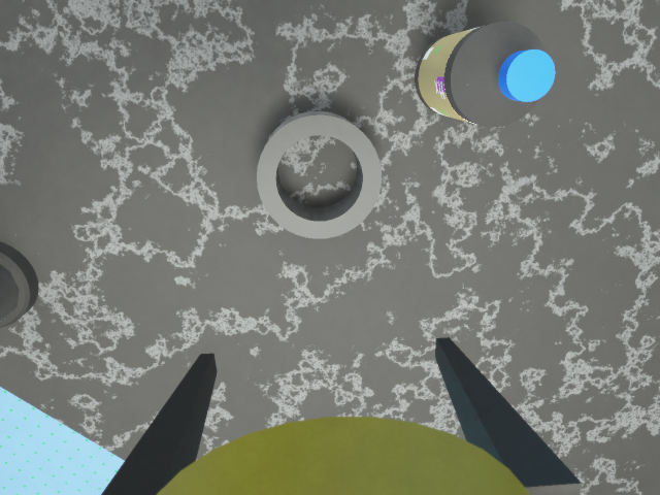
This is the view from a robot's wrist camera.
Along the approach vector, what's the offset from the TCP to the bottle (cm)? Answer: 19.8
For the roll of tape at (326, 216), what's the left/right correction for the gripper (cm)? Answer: right: 1.1
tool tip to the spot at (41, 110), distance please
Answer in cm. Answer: 40.9
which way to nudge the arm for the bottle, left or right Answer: right
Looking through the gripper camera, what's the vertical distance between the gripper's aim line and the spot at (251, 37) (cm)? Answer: up: 10.5
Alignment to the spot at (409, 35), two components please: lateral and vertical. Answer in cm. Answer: right: 8.7, up: 10.7
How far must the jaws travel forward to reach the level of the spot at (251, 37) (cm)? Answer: 33.0
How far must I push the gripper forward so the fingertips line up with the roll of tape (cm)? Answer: 29.3
